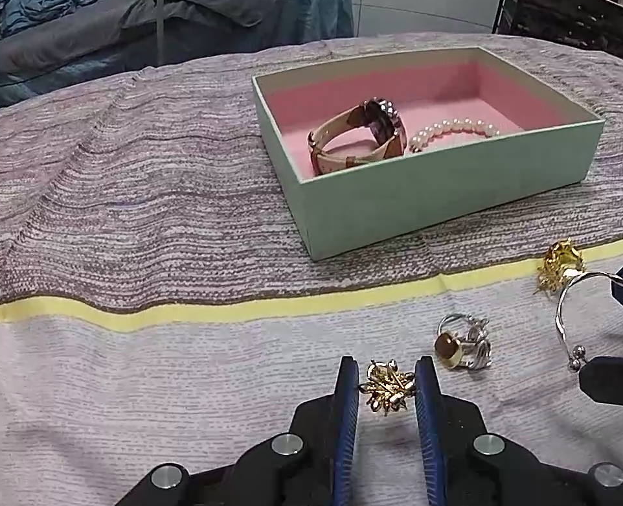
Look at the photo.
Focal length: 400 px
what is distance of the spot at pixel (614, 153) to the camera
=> 24.7 centimetres.
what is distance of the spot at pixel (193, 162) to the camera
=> 26.4 centimetres.
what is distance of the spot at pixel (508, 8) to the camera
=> 83.7 centimetres.
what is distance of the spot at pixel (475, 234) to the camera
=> 20.0 centimetres.
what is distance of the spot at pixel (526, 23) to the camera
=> 71.9 centimetres.
